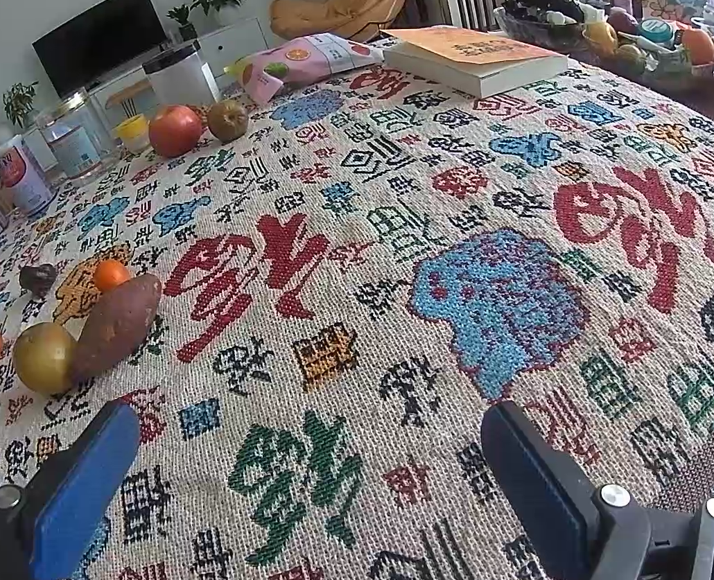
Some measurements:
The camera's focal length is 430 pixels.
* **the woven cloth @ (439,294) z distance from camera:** 9.0 inches
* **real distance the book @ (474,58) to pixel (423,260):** 11.3 inches
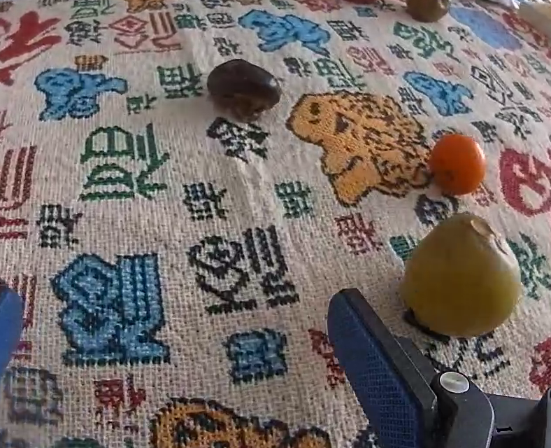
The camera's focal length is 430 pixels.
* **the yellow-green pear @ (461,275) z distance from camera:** 6.0 inches
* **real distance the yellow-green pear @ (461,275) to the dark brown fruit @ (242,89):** 5.8 inches
